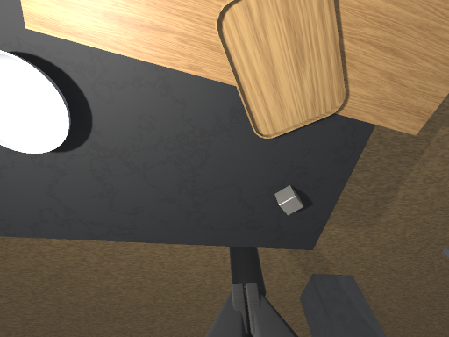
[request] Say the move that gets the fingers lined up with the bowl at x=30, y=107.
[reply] left: 0.286m; up: 0.024m
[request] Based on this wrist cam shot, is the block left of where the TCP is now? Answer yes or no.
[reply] no
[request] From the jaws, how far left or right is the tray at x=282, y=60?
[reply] right: 0.078m
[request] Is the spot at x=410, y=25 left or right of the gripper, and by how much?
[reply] right: 0.242m
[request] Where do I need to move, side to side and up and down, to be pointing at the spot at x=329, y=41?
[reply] right: 0.137m; up: 0.107m
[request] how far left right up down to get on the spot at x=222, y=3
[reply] left: 0.005m; up: 0.148m
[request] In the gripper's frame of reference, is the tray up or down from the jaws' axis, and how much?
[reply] up: 0.084m
